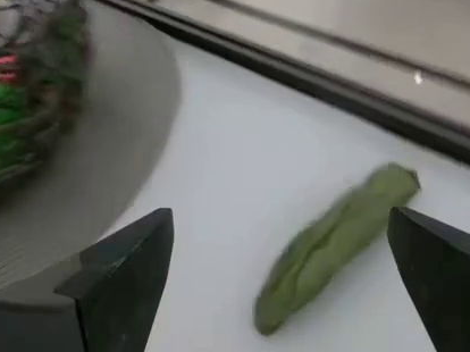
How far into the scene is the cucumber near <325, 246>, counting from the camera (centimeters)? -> Approximately 20.4 centimeters.
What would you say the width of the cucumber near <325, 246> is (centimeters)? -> Approximately 2.9 centimeters.
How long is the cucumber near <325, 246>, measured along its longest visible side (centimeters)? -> Approximately 12.6 centimeters.
